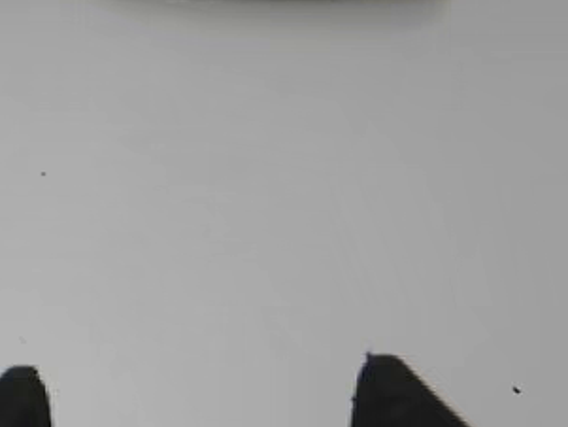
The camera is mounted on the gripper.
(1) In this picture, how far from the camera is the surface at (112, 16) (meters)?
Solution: Depth: 0.522m.
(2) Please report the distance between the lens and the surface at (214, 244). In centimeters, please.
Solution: The camera is 42.3cm from the surface at (214, 244).
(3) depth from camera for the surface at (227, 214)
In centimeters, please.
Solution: Its depth is about 43.5cm.
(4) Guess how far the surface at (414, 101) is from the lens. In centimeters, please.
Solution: Roughly 49.0cm from the viewpoint.
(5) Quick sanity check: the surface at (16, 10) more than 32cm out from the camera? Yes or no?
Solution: yes
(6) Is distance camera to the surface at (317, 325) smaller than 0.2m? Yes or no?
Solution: no
